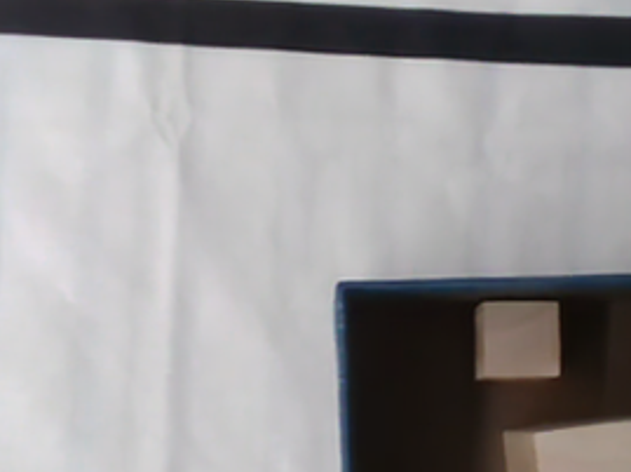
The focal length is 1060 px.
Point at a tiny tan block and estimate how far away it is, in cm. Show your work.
Pixel: (514, 325)
Endpoints: (477, 340), (559, 340)
Apparent size = 559 - 477 = 82 px
Actual size ≈ 3.2 cm
Distance = focal length * actual size / apparent size = 1060 * 3.2 / 82 = 41.4 cm
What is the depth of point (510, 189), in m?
0.444
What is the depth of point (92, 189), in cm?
43.4
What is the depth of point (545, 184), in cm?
44.5
